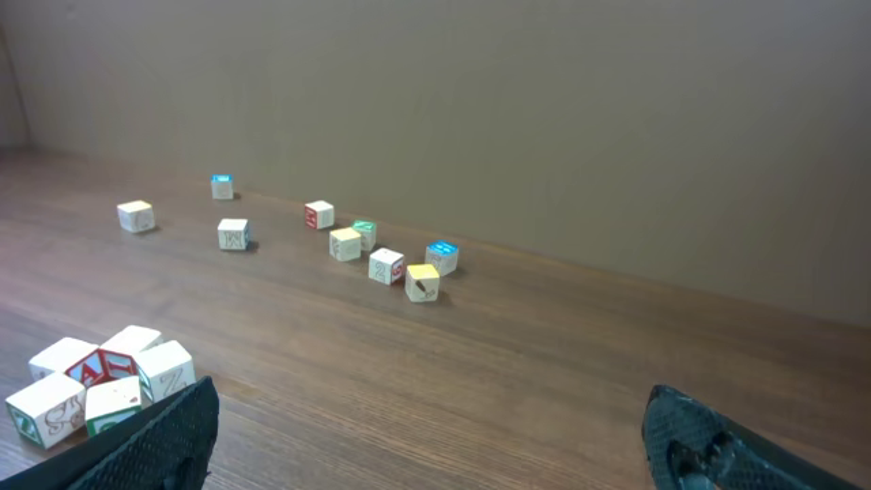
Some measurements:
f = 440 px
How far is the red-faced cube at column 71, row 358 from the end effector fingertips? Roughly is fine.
338 millimeters
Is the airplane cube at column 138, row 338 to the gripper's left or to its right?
Left
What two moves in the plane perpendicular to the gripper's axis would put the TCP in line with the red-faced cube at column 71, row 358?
Left: 257 millimeters / down: 133 millimeters
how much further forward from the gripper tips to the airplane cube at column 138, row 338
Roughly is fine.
203 millimeters
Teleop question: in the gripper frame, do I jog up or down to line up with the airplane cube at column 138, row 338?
Down
